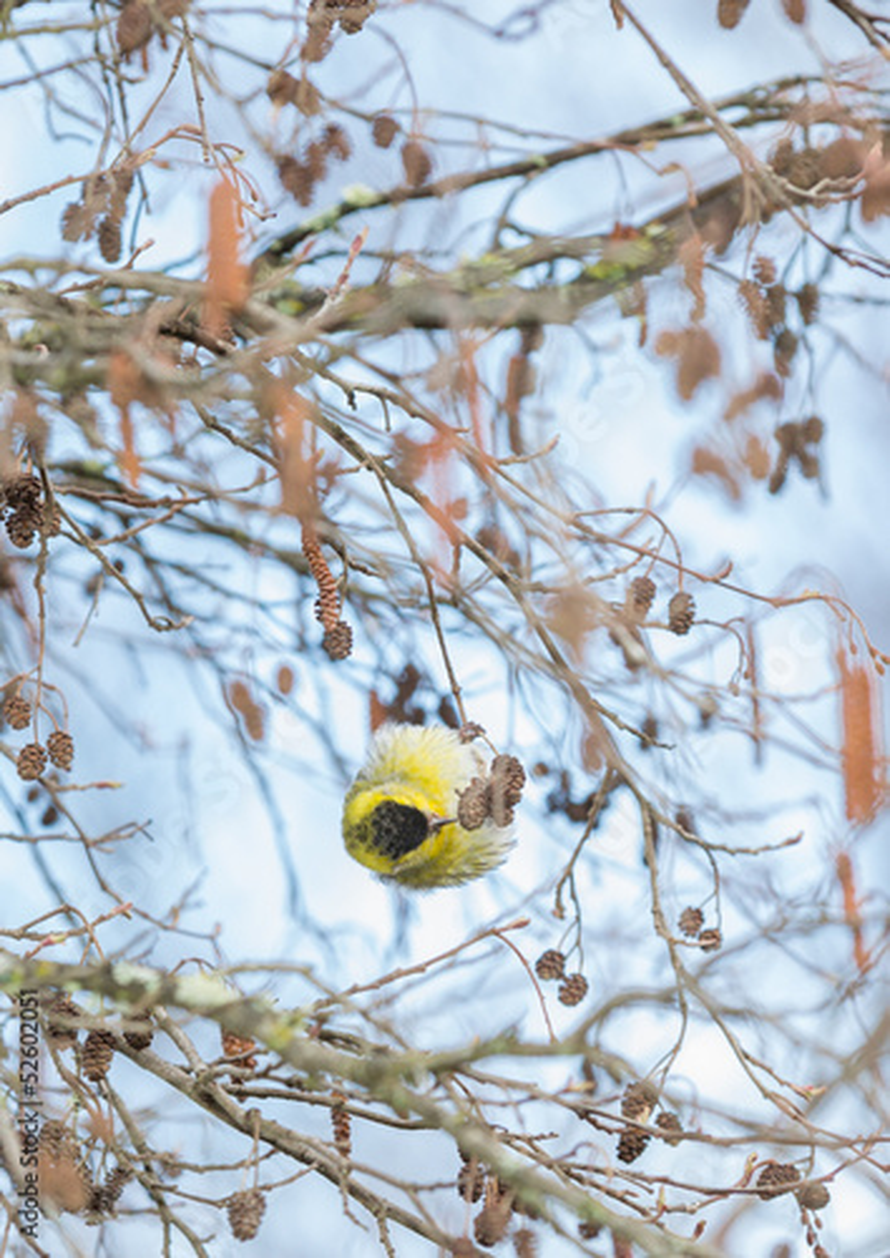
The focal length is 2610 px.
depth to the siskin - 78.6 cm
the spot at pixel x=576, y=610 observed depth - 49.3 cm
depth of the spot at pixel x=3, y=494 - 58.5 cm
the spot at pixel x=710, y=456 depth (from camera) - 52.0 cm
